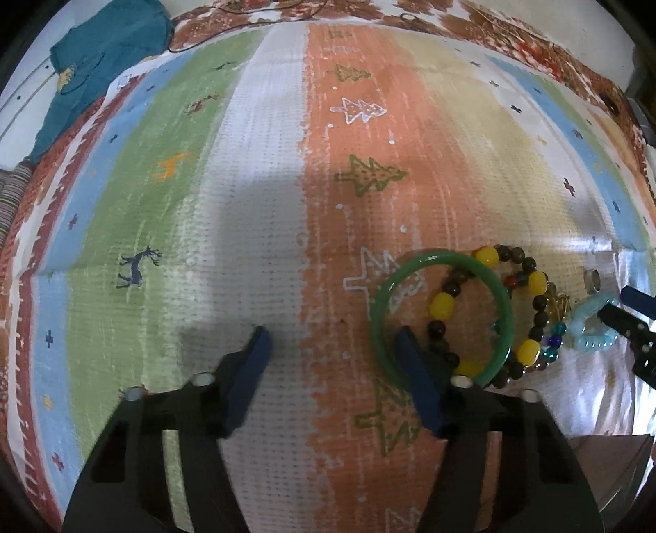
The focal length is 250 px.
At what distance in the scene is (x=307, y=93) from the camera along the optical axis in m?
0.171

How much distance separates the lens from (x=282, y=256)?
4.85 inches

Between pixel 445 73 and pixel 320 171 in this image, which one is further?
pixel 445 73

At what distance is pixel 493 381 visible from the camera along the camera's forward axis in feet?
0.331

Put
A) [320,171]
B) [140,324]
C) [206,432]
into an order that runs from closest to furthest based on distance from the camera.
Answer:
[206,432], [140,324], [320,171]

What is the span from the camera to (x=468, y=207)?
135 millimetres

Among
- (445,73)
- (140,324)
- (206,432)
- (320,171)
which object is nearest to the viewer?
(206,432)

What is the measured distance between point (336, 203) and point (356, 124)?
74mm

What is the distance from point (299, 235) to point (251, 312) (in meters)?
0.045

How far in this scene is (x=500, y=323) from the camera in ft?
0.344

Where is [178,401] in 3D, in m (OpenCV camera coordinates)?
(-0.049, 0.042, 0.061)

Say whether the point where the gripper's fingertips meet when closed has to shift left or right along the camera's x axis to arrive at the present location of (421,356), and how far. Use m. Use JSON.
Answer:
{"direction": "right", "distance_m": 0.034}

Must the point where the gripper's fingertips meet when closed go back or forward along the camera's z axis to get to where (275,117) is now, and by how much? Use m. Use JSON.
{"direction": "forward", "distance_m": 0.029}

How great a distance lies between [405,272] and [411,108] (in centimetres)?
14.5

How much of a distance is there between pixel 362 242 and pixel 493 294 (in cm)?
7.5

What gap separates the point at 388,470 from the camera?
0.283 ft

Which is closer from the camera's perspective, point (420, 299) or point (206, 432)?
point (206, 432)

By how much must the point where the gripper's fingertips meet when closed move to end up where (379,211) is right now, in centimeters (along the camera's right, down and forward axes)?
(2.6, -6.7, 0.3)

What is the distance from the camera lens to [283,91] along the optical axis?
17.2cm

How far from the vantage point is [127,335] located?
104 mm

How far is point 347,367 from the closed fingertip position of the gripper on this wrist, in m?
0.026

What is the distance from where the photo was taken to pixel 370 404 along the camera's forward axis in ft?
0.328

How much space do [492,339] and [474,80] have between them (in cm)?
29.0

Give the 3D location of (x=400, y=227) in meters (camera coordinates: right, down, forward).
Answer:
(0.037, -0.023, 0.131)

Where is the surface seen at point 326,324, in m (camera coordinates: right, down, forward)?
(-0.003, 0.024, 0.113)

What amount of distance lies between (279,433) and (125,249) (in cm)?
14.3

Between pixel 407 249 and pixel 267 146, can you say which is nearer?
pixel 407 249
